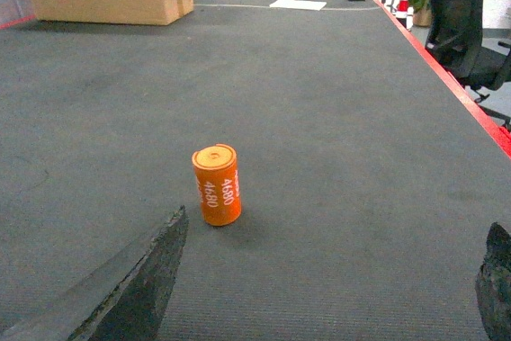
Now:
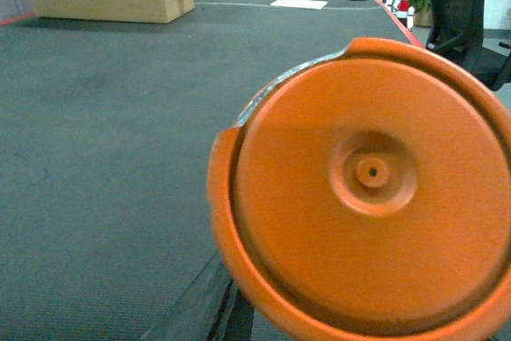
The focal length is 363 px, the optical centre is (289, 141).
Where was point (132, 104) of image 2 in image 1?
[132, 106]
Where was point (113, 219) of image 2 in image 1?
[114, 219]
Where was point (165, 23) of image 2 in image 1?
[165, 25]
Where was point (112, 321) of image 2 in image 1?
hidden
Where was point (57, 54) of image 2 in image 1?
[57, 56]
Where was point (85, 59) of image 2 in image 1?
[85, 62]
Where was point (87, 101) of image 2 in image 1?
[88, 103]
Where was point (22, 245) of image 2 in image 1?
[24, 246]
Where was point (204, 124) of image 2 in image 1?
[204, 125]
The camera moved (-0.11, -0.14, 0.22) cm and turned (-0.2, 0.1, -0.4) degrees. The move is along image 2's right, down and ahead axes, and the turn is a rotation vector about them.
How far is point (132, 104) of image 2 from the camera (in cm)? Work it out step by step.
Match in image 1: (132, 106)
Lens distortion: small
Without the rotation = (132, 106) rotated by (0.2, -0.1, 0.4) degrees = (131, 104)
Parallax in x = 131 − 132 = -1 px, too small to triangulate
Depth by eye ≈ 66.5 cm
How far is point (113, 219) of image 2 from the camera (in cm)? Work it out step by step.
Match in image 1: (114, 219)
Lens distortion: small
Without the rotation = (114, 219) rotated by (0.2, -0.1, 0.4) degrees = (113, 217)
Parallax in y = 217 − 219 = -2 px, too small to triangulate
Depth by eye ≈ 41.0 cm
